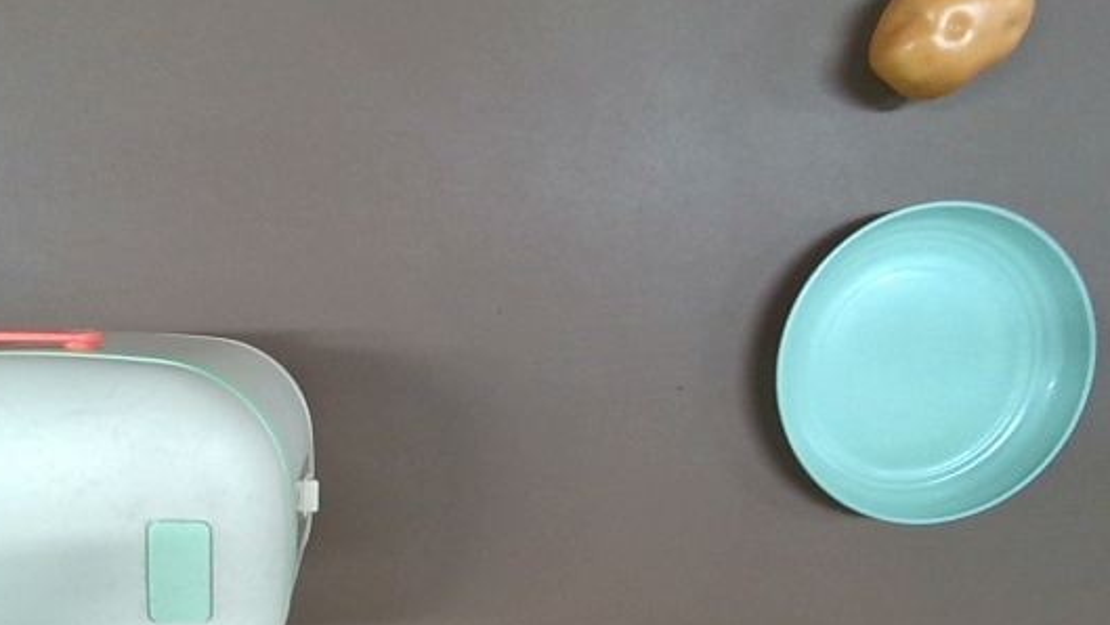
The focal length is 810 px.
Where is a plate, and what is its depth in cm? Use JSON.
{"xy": [936, 361], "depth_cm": 50.6}
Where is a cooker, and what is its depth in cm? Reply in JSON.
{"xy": [63, 535], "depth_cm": 31.8}
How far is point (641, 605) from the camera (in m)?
0.533
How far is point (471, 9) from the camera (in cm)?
46.5
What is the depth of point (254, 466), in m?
0.330
